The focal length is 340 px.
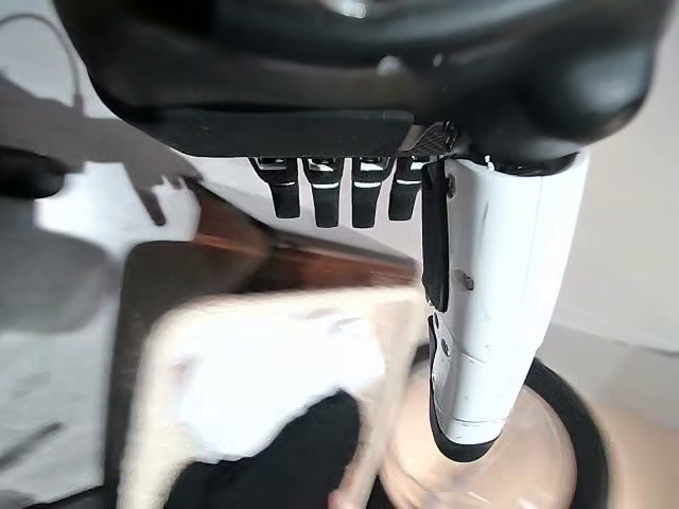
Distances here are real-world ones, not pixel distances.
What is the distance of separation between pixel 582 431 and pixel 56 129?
0.823 meters

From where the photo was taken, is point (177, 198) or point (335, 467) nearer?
point (335, 467)

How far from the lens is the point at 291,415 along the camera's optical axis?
14.34 inches

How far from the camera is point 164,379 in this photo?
0.883 feet

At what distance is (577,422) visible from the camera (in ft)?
1.546

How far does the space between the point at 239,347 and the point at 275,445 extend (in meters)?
0.128

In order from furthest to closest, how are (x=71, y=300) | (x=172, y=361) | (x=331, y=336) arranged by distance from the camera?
(x=71, y=300) > (x=331, y=336) > (x=172, y=361)

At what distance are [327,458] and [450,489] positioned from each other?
197mm

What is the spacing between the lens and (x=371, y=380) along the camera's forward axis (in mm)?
456

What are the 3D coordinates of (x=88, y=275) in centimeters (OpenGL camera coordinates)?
(-39.2, -4.2, -52.7)

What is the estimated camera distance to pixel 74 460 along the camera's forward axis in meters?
0.554

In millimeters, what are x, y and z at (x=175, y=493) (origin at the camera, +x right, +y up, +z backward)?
(-156, -226, -316)

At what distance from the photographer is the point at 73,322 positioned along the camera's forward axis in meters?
0.523

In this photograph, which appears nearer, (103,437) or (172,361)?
(172,361)

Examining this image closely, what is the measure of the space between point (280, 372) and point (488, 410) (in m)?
0.281

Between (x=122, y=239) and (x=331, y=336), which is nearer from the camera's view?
(x=331, y=336)

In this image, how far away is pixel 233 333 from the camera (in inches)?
11.65

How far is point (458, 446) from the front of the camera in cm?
9.6

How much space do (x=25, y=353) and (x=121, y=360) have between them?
0.123 m

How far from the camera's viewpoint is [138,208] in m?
0.556

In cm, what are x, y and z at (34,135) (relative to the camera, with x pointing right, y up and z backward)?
(-41.2, 14.9, -45.6)

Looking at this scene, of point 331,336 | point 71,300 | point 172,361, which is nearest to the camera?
point 172,361

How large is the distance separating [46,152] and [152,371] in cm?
39.9
